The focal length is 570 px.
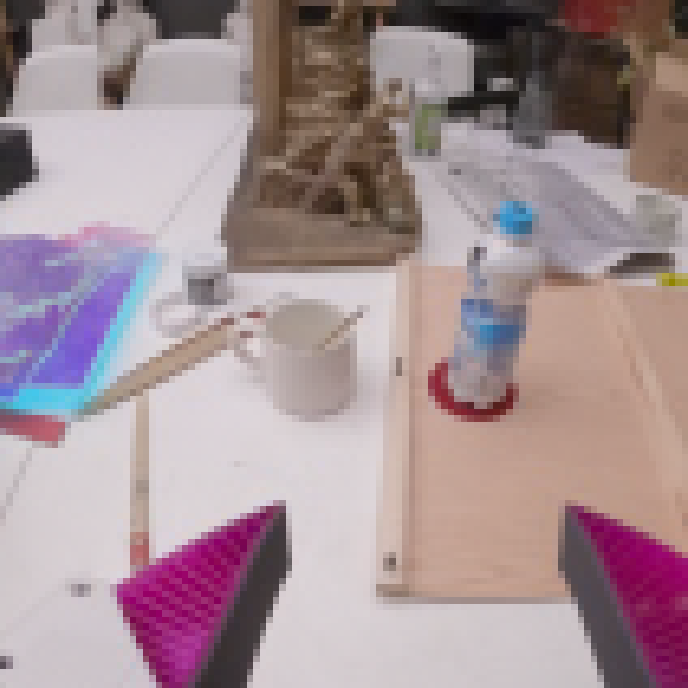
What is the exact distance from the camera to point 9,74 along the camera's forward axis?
2347 mm

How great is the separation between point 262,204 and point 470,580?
598mm

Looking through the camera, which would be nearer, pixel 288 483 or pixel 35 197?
pixel 288 483

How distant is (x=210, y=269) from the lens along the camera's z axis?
0.647 m

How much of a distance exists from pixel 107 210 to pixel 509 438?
715 mm

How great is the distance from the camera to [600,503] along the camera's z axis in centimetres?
46.9

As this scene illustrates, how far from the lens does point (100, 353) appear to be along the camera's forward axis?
1.808 ft

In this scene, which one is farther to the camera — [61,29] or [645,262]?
[61,29]

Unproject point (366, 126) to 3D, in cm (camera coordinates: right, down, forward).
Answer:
(2.4, -28.4, 70.7)

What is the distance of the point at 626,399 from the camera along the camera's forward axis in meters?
0.569

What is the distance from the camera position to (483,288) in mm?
470

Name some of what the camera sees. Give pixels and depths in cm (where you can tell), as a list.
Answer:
- white table [321,671]: 36.1 cm
- wooden cutting board [509,451]: 51.8 cm
- colourful book [29,314]: 58.7 cm
- small water bottle [490,327]
- wooden rack [327,87]: 78.7 cm
- white cup [314,353]

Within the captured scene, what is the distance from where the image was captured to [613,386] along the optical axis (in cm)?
58.5

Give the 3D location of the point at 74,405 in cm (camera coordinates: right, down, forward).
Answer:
(-26.9, 6.4, 51.5)

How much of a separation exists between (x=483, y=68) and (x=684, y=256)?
159.6 centimetres

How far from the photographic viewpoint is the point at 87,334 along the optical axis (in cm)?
56.8

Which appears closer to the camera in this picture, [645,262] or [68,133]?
[645,262]

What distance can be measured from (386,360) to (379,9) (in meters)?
2.235
